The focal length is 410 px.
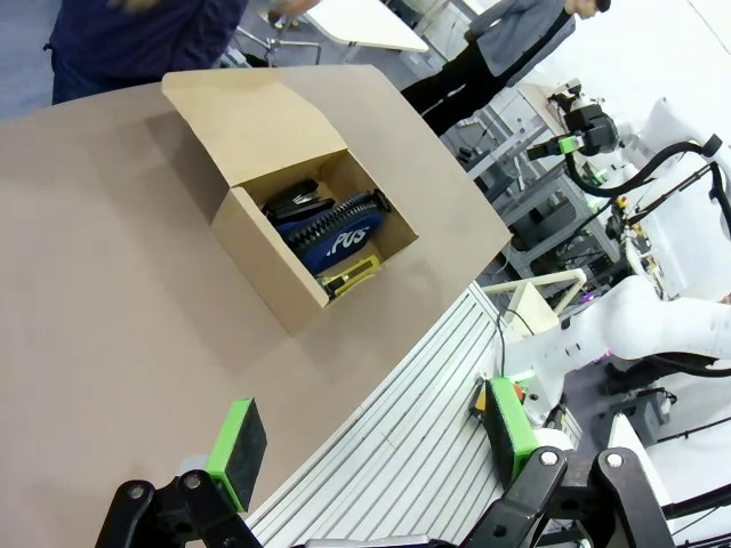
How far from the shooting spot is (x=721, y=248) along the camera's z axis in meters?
1.737

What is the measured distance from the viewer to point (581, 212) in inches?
84.23

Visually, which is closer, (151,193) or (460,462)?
(151,193)

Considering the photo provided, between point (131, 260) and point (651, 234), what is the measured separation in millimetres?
2731

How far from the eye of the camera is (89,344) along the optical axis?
0.364m

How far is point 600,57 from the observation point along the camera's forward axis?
291.0 cm

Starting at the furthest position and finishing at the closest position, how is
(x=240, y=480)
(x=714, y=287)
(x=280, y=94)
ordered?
(x=714, y=287), (x=280, y=94), (x=240, y=480)

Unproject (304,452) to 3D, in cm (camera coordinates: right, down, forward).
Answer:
(-7.1, 20.2, 45.4)

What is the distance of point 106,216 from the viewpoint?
1.426 ft

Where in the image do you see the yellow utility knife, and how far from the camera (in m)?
(352,275), 0.621 m

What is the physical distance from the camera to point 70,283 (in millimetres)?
375

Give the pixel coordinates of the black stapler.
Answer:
(294, 202)

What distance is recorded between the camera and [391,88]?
3.345 ft

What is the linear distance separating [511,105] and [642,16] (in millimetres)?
1594

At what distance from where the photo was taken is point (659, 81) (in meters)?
2.679

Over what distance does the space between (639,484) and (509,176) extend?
288.2 centimetres

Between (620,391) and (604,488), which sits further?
(620,391)

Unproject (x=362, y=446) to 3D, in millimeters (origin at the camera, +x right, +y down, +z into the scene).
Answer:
(-4, 276, 651)

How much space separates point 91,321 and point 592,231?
2386mm
